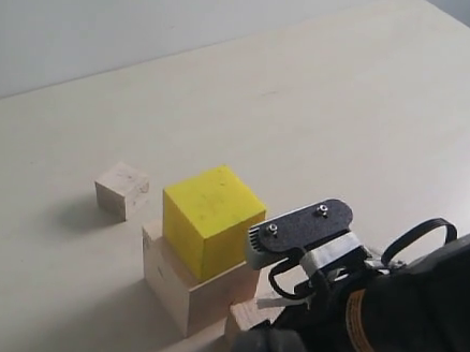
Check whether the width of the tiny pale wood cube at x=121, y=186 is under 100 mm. Yes
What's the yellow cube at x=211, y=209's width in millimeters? Looks like 82 mm.
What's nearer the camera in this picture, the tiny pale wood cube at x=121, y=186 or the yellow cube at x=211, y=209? Closer: the yellow cube
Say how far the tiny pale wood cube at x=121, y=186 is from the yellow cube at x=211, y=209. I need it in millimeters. I get 175 mm.
